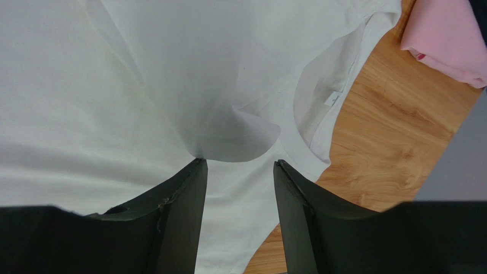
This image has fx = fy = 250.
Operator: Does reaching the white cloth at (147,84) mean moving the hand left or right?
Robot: Left.
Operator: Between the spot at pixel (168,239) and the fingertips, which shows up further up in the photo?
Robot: The fingertips.
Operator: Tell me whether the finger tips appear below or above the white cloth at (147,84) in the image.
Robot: Below.
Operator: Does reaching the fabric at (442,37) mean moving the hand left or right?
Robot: Right.
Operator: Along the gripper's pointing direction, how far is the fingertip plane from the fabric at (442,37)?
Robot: 13.8 centimeters.
